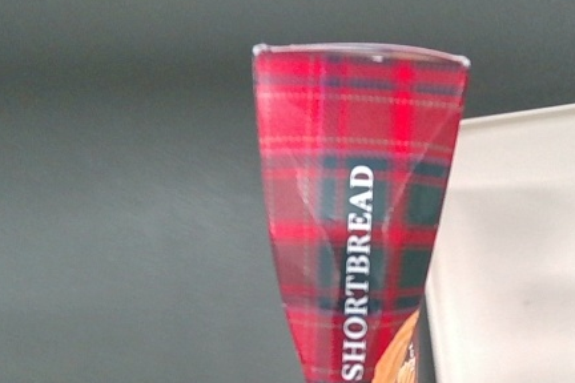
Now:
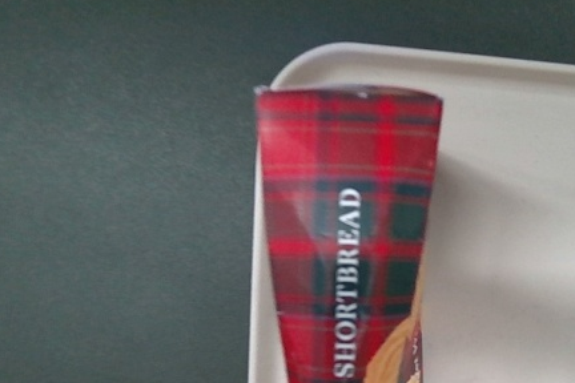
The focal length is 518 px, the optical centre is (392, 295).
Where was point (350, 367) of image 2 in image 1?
moved
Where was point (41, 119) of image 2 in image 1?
hidden
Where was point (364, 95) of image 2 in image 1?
moved
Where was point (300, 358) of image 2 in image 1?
moved
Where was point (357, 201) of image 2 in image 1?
moved
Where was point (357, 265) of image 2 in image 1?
moved
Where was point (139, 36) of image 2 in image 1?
hidden
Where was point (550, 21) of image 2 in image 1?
[566, 76]
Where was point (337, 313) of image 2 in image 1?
moved
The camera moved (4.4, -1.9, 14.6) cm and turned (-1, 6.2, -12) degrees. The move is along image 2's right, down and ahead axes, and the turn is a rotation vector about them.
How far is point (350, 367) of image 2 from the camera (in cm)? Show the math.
Same point in image 1: it moved, so can't triangulate
Estimated depth: about 10.5 cm
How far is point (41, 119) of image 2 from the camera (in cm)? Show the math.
Same point in image 1: hidden, so can't triangulate
Estimated depth: about 20.2 cm
